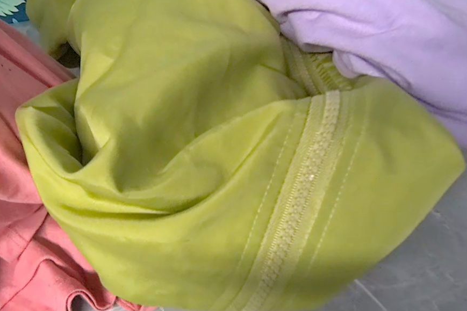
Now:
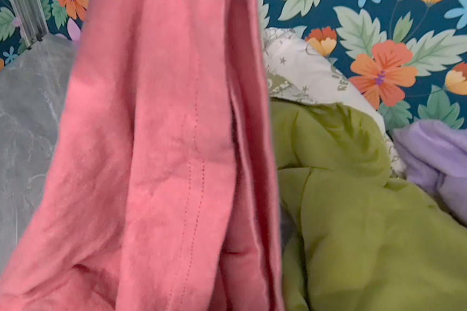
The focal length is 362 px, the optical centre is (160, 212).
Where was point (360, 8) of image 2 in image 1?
out of view
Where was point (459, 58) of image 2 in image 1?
out of view
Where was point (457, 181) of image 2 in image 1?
out of view
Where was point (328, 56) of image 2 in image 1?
out of view
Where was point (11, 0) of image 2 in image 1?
out of view
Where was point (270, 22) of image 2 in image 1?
out of view
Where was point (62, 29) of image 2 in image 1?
out of view
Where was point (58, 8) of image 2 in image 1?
out of view
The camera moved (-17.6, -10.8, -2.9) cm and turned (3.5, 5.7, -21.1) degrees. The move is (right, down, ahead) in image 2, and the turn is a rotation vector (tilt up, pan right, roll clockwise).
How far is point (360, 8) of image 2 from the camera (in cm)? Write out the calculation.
In image 1: out of view, so can't triangulate
Depth by eye ~ 40.1 cm
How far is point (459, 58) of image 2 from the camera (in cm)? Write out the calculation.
In image 1: out of view, so can't triangulate
Depth by eye ~ 38.2 cm
